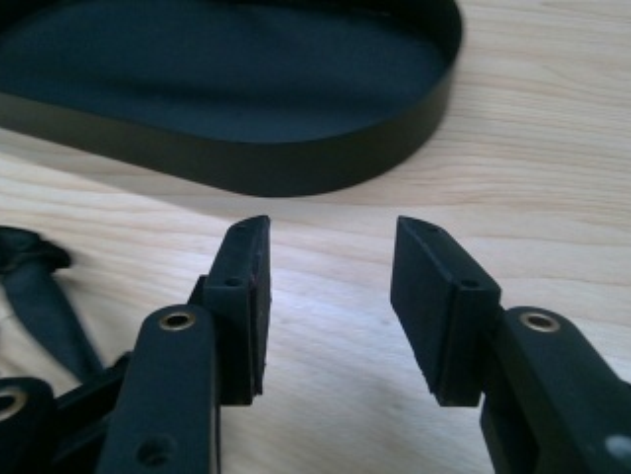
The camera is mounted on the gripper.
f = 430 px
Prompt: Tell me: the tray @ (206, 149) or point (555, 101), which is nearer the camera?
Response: the tray @ (206, 149)

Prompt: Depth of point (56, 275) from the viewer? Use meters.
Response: 0.162 meters

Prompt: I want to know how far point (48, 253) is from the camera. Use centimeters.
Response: 15.0 centimeters

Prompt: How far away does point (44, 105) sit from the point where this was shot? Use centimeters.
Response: 18.2 centimeters

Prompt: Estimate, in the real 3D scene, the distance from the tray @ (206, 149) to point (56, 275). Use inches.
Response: 3.0 inches

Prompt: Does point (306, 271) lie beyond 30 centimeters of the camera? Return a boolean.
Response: false

